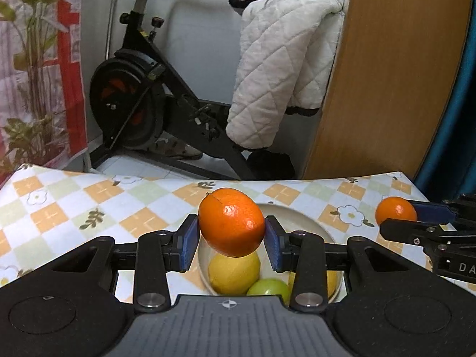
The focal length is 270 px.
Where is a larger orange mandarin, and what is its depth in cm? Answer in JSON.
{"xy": [231, 221], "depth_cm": 13.7}
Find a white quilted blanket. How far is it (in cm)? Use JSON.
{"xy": [289, 33], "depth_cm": 67.8}
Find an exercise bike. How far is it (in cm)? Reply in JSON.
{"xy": [133, 109], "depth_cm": 115.9}
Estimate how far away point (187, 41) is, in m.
1.261
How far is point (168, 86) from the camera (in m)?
1.088
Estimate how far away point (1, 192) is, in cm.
35.9
